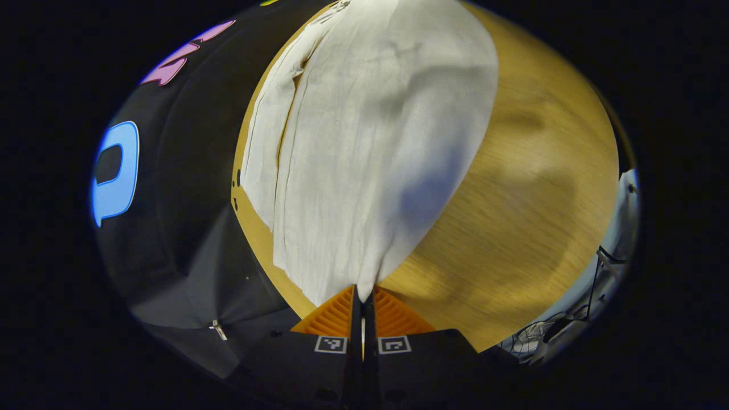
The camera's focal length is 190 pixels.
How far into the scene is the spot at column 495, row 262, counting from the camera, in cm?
7.5cm

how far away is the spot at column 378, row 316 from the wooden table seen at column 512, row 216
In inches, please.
3.8in

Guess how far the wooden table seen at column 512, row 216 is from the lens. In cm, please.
6.7cm

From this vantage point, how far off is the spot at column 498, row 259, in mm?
73mm

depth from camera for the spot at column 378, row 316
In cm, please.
8.9cm

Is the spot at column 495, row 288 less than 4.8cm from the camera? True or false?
False

